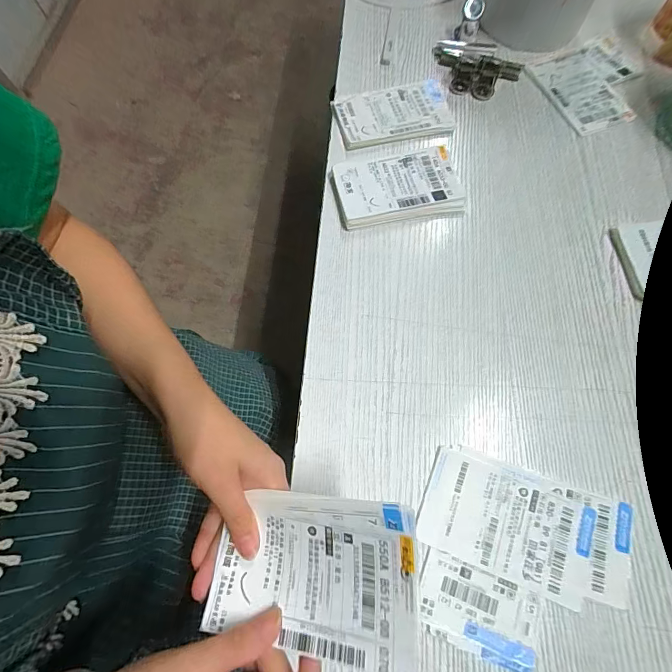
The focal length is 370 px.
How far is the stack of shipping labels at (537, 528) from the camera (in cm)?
29.5
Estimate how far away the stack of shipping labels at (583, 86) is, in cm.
47.0
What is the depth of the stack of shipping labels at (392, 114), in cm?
45.1
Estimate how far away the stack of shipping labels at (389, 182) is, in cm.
41.3
